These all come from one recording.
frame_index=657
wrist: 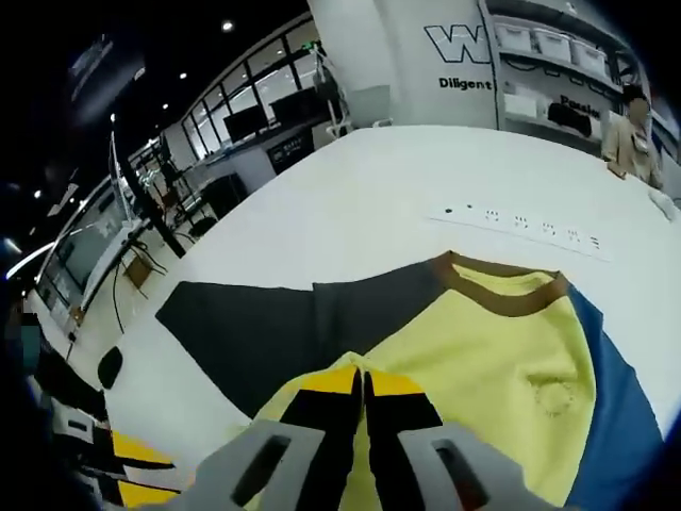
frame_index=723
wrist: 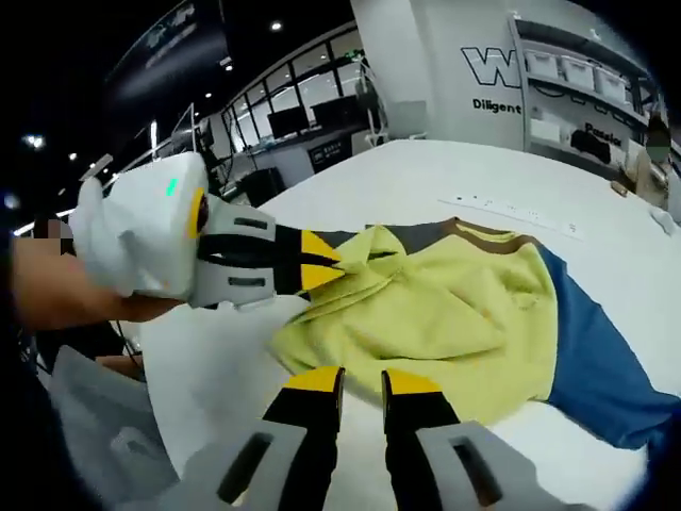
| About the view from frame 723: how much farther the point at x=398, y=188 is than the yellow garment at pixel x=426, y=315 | 25.5 cm. |
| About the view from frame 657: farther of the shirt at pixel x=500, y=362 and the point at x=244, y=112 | The point at x=244, y=112. |
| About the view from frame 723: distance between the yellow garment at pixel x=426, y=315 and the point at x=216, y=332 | 25.5 cm. |
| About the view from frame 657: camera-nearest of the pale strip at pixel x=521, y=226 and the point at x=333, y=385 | The point at x=333, y=385. |
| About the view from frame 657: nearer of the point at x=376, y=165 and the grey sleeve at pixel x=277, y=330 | The grey sleeve at pixel x=277, y=330. |
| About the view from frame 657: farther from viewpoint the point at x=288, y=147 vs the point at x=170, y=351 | The point at x=288, y=147. |
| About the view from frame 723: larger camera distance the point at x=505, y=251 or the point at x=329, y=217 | The point at x=329, y=217. |
